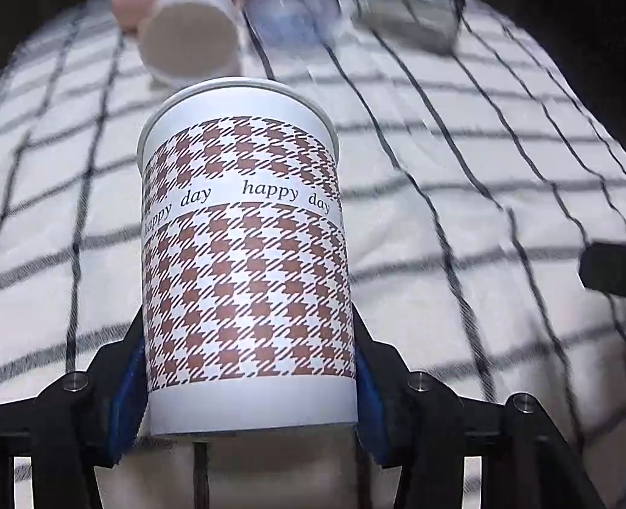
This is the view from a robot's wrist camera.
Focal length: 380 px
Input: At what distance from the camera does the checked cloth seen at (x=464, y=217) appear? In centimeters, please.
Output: 19.5 centimeters
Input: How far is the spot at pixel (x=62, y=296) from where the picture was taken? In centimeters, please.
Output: 14.8 centimeters
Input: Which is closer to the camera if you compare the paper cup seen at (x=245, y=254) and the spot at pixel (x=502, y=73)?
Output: The paper cup seen at (x=245, y=254)
